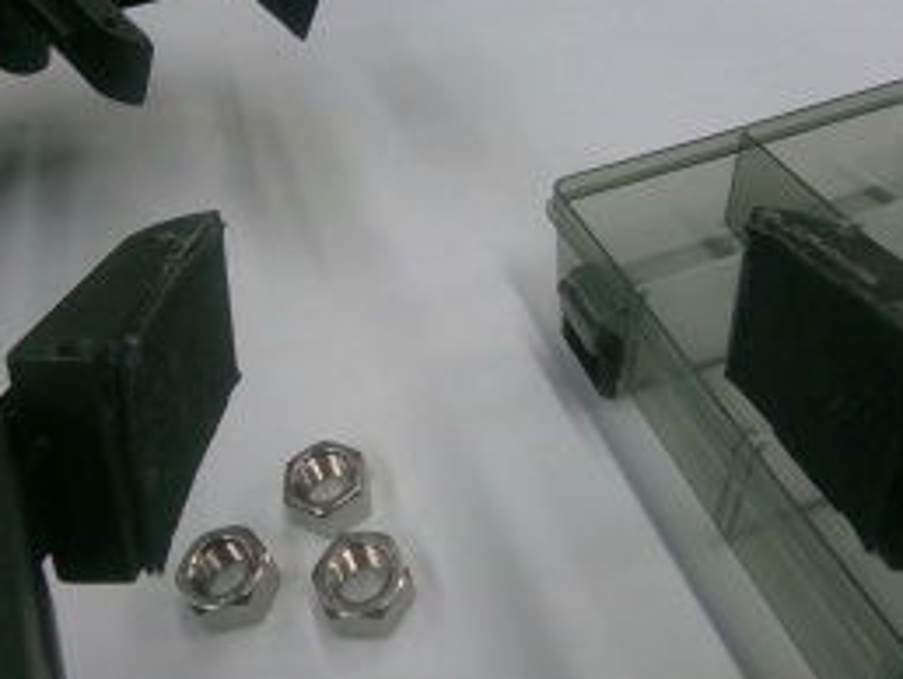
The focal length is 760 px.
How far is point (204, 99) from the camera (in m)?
0.364
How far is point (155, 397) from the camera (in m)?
0.077
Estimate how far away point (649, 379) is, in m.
0.190
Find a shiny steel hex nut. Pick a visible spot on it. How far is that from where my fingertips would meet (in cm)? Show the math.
Where the fingertips would meet: pixel (489, 327), depth ≈ 11.2 cm
Shiny steel hex nut: pixel (330, 505), depth ≈ 18.9 cm
Ahead = object depth − fingertip depth = 18.9 − 11.2 = 7.7 cm
Right of the fingertips ≈ -3.3 cm
Down from the fingertips ≈ 4.9 cm
Straight-line distance = √(ahead² + right² + down²) = √(7.7² + (-3.3)² + 4.9²) = 9.7 cm
